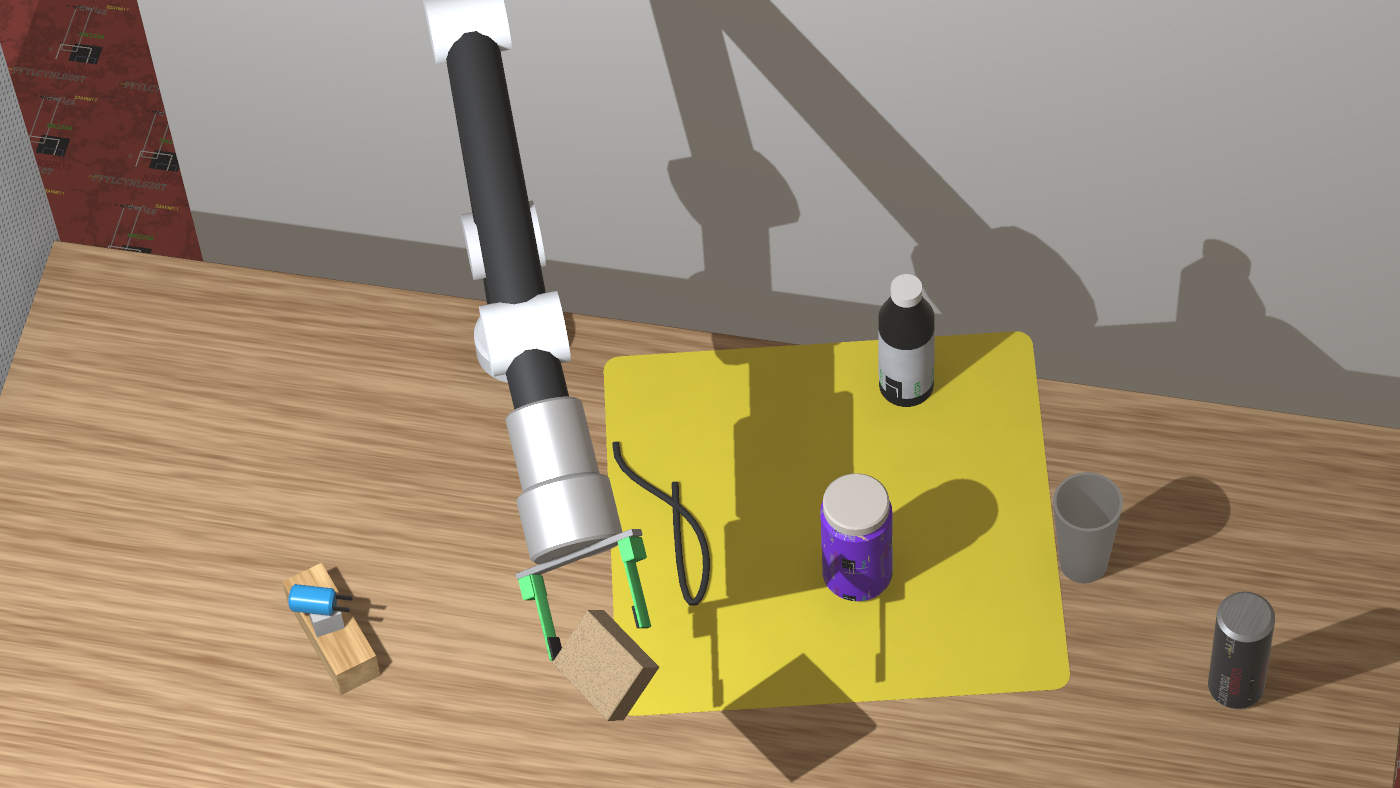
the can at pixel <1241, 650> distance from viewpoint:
3.64 metres
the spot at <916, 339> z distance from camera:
3.84 metres
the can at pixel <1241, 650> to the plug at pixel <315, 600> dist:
0.86 metres
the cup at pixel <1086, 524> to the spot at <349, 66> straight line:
1.04 metres
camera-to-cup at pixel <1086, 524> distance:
3.82 metres
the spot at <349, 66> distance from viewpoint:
4.35 metres
